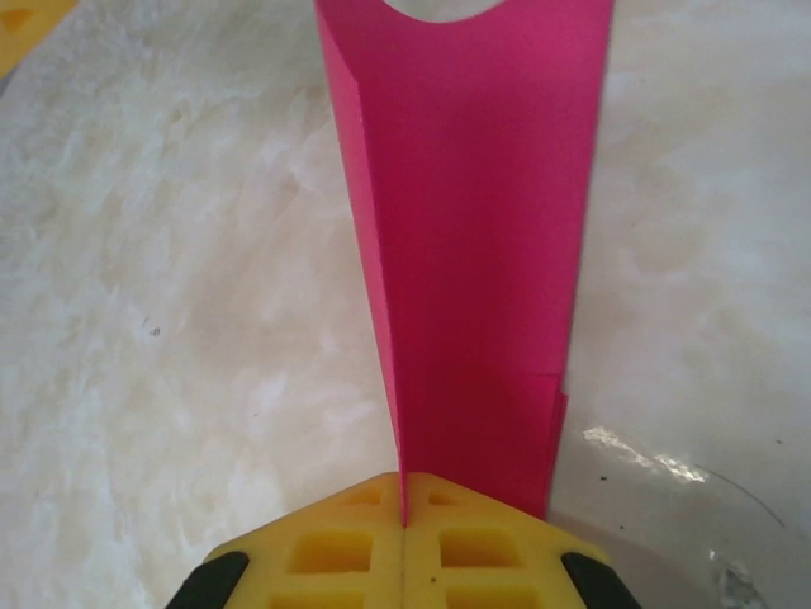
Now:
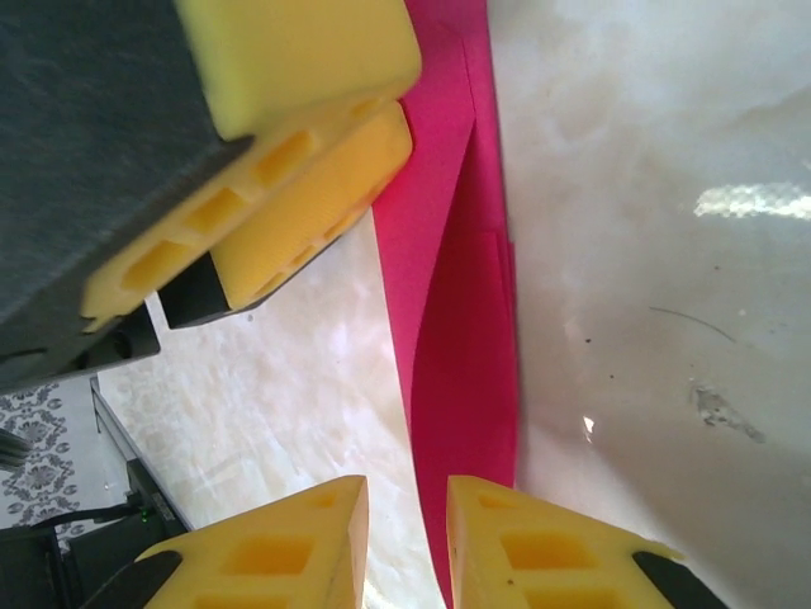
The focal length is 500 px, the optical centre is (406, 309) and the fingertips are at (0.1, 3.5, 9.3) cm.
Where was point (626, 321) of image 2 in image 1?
[658, 470]
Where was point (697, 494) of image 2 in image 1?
out of view
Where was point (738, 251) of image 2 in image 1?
[806, 433]
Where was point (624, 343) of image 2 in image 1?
[648, 492]
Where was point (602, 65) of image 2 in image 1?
[698, 220]
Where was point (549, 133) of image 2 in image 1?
[623, 260]
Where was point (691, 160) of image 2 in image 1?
[773, 330]
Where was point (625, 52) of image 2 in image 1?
[725, 217]
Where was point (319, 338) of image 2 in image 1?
[243, 380]
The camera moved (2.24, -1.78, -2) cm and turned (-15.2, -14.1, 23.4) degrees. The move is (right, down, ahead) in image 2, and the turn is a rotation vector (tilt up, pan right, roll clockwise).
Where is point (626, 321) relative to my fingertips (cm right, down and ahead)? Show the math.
In image 1: (658, 470)
Lens distortion: small
Without the rotation = (658, 470) rotated by (15.2, 14.1, -23.4) degrees = (852, 194)
Parallax in x = 852 - 626 = 226 px
Pixels from centre = 852 - 406 = 446 px
Depth = (focal length * move right - pixels from centre * move ahead) / parallax = (500 * 2.24 - 446 * (-2)) / 226 = (1120 - (-892)) / 226 = 2012 / 226 = 8.9 cm
Right of the camera = (x - centre x) * depth / focal length = (626 - 406) * 8.9 / 500 = 3.9 cm
Down from the camera = (y - centre y) * depth / focal length = (321 - 309) * 8.9 / 500 = 0.2 cm
Offset = (right, down, depth) - fingertips = (3.9, 0.2, 8.9) - (0.1, 3.5, 9.3) = (3.8, -3.3, -0.4) cm
Would the fingertips close on that exact spot? no
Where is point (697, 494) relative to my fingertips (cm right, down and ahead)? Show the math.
In image 1: out of view, so can't triangulate
Depth by eye ≈ 8.4 cm
Right of the camera = (x - centre x) * depth / focal length = (697 - 406) * 8.4 / 500 = 4.9 cm
Down from the camera = (y - centre y) * depth / focal length = (494 - 309) * 8.4 / 500 = 3.1 cm
Offset = (right, down, depth) - fingertips = (4.9, 3.1, 8.4) - (0.1, 3.5, 9.3) = (4.8, -0.4, -0.9) cm
Would the fingertips close on that exact spot? maybe
